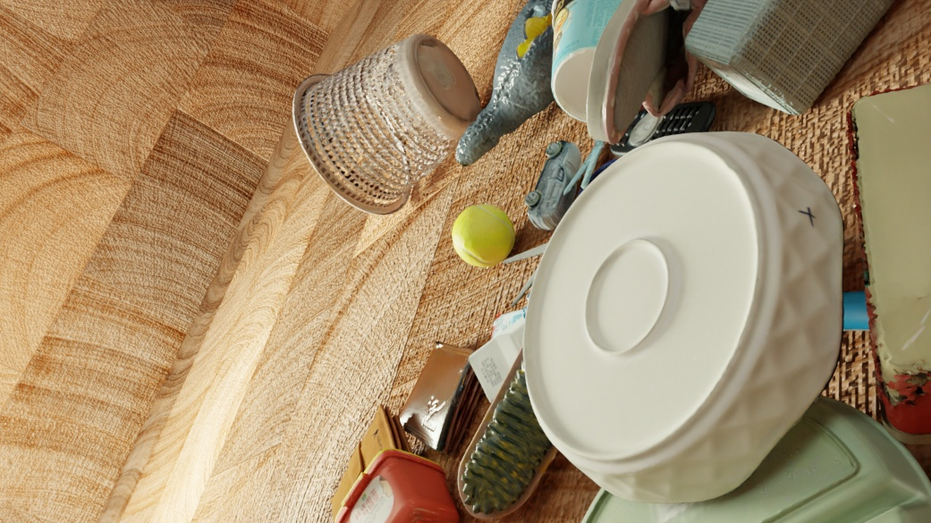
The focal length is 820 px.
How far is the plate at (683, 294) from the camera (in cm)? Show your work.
Edge pixels: (683, 134), (683, 502)
Actual size across the view ≈ 19.5 cm
Size in the image = 502 - 134 = 368 px
Depth = focal length * actual size / size in the image = 820 * 19.5 / 368 = 43.5 cm
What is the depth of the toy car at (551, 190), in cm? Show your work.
Edge pixels: (574, 144), (537, 228)
Actual size across the view ≈ 9.0 cm
Size in the image = sqrt((574 - 537)^2 + (228 - 144)^2) = 92 px
Depth = focal length * actual size / size in the image = 820 * 9.0 / 92 = 80.2 cm
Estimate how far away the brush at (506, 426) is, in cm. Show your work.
Edge pixels: (522, 352), (476, 517)
Actual size across the view ≈ 13.0 cm
Size in the image = sqrt((522 - 476)^2 + (517 - 352)^2) = 171 px
Depth = focal length * actual size / size in the image = 820 * 13.0 / 171 = 62.3 cm
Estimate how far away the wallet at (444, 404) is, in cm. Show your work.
Edge pixels: (469, 349), (422, 442)
Actual size across the view ≈ 10.2 cm
Size in the image = sqrt((469 - 422)^2 + (442 - 349)^2) = 104 px
Depth = focal length * actual size / size in the image = 820 * 10.2 / 104 = 80.4 cm
